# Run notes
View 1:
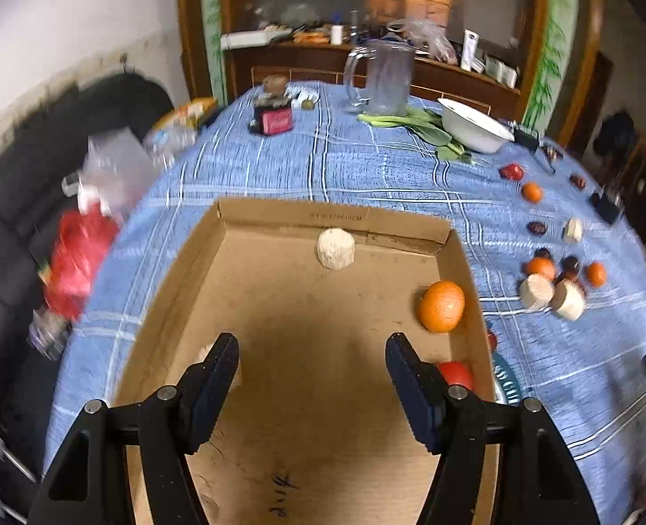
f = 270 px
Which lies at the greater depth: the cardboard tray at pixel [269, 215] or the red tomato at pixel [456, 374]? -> cardboard tray
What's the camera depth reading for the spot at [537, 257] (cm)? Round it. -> 22
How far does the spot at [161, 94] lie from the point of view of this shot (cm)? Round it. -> 89
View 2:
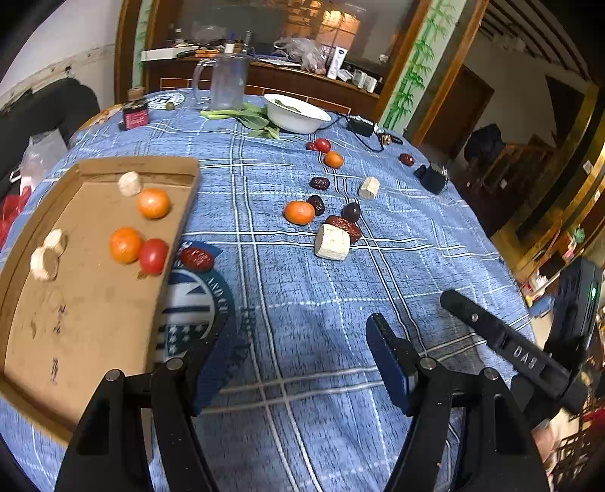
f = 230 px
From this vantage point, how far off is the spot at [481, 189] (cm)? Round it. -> 240
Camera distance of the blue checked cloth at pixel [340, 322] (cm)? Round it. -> 20
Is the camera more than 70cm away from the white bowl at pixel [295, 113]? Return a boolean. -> False
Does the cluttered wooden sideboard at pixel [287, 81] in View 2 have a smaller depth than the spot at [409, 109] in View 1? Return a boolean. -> False
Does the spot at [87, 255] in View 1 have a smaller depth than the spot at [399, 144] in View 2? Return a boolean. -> True
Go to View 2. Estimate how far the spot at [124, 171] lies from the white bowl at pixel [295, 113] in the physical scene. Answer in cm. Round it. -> 31
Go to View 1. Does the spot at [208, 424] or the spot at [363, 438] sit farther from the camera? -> spot at [363, 438]
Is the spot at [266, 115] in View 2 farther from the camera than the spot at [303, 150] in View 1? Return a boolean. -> True
